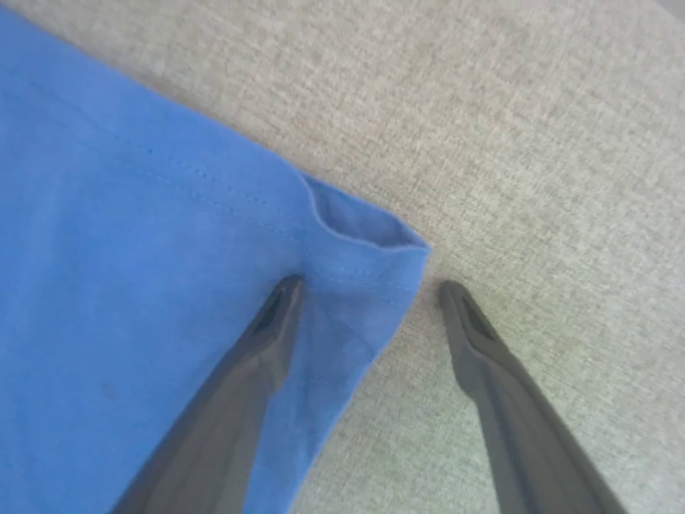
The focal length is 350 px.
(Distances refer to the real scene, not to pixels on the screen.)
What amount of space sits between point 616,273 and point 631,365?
0.092 feet

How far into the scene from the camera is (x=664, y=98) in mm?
91

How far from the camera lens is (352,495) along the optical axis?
0.107 m

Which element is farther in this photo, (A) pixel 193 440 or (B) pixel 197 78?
(B) pixel 197 78

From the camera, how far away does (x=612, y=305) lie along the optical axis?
0.097m

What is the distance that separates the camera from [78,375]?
100 mm

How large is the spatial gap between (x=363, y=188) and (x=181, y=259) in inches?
2.14

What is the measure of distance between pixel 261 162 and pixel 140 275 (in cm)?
4.7

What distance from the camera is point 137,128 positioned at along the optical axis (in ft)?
0.312

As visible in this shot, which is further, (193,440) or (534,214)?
(534,214)

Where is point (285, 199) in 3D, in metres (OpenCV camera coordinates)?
(-0.015, -0.015, 0.093)

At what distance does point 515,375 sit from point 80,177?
0.121 meters

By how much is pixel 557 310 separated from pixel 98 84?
140 mm

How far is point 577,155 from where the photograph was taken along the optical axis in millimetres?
94

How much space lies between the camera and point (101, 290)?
10.1cm

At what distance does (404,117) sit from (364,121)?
0.45 inches

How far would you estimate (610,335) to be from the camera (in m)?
0.098

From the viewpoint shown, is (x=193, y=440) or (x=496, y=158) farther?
(x=496, y=158)

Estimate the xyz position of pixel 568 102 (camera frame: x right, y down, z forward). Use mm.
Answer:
(62, -43, 93)

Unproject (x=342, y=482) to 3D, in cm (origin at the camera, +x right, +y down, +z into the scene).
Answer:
(0.0, 6.8, 10.5)

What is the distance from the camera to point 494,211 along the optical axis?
0.320 feet
